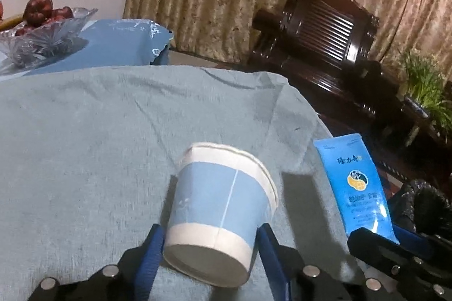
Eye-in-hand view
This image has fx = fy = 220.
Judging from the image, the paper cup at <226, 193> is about 8 cm long.
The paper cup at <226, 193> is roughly 5 cm across.
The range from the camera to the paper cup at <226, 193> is 12 cm.
